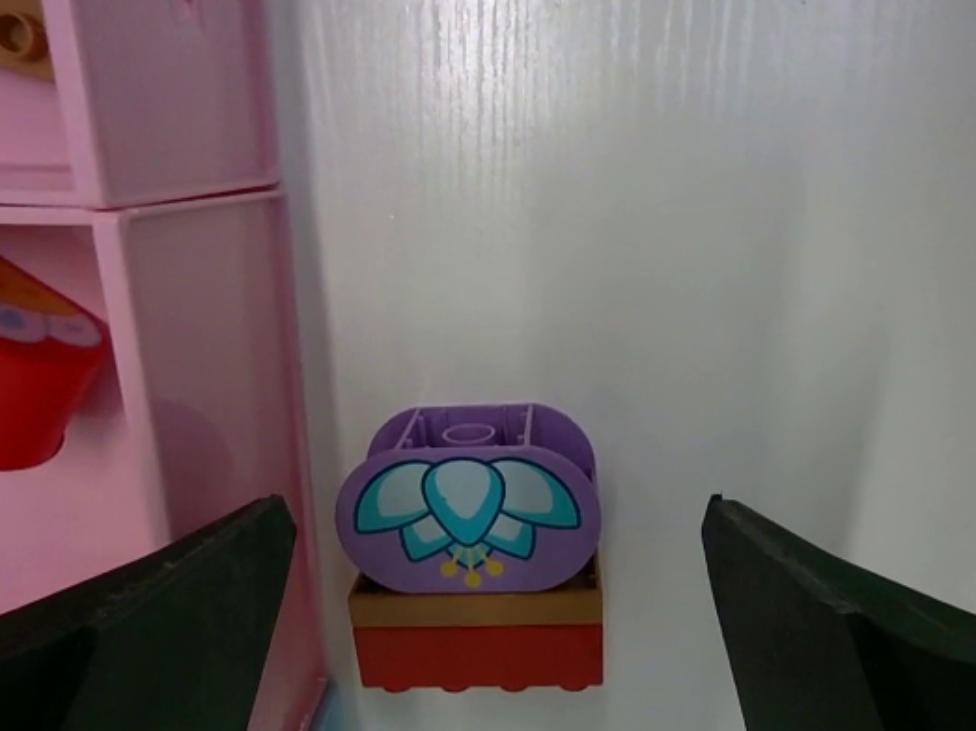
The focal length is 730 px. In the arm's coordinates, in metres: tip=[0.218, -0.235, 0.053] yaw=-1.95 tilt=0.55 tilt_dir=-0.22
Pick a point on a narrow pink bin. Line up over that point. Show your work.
Narrow pink bin: at (153, 114)
Spot straight below the gripper: (506, 476)
Error right in the picture ≈ -0.056 m
Error up in the picture ≈ 0.077 m
Picture right, in the arm's axes = (cos(yaw), sin(yaw)) = (cos(-1.95), sin(-1.95)) = (-0.370, -0.929)
Picture up, in the arm's axes = (-sin(yaw), cos(yaw)) = (0.929, -0.370)
Move = error right × picture right + error up × picture up = -0.056 × (-0.370, -0.929) + 0.077 × (0.929, -0.370) = (0.092, 0.024) m
Goal = tip + move = (0.218, -0.235) + (0.092, 0.024) = (0.310, -0.211) m
Length of the move = √(0.092² + 0.024²) = 0.095 m
Lined up to begin with (within 0.02 m)? 0.095 ≥ 0.02, so no
